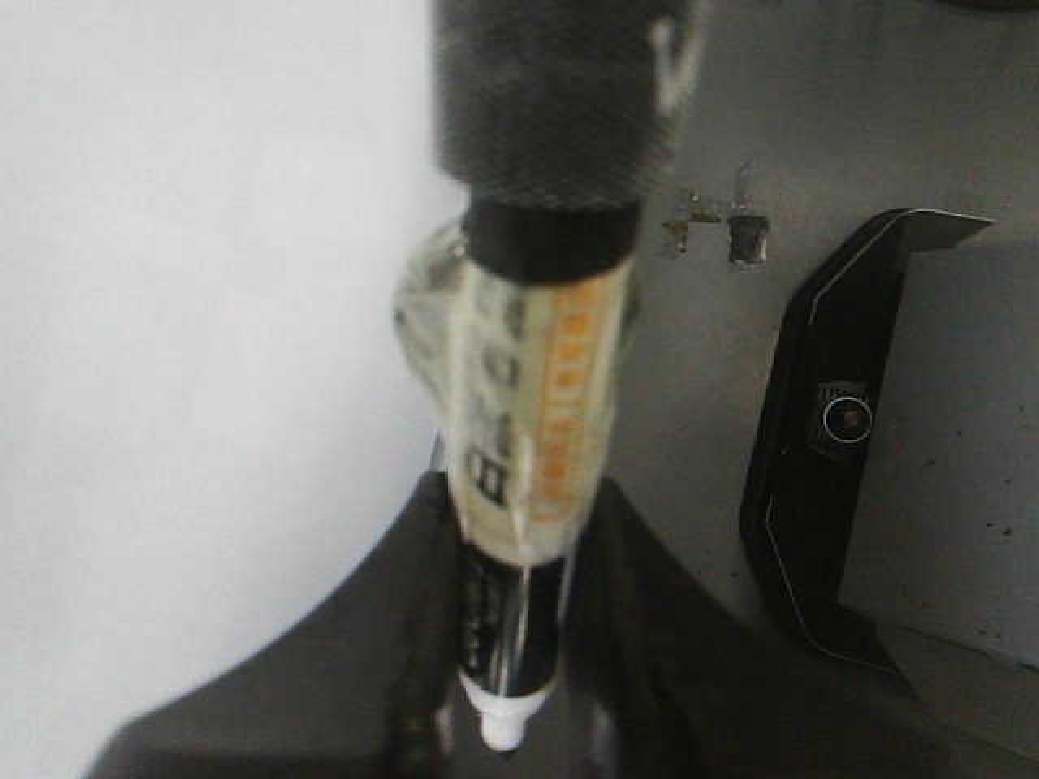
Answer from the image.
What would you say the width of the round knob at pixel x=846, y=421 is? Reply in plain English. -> The true width of the round knob at pixel x=846, y=421 is 4.8 centimetres.
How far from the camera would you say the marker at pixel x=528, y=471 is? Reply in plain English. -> The marker at pixel x=528, y=471 has a depth from the camera of 9.5 centimetres.
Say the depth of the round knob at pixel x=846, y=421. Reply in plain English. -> Looking through the camera, the round knob at pixel x=846, y=421 is about 84.2 centimetres away.
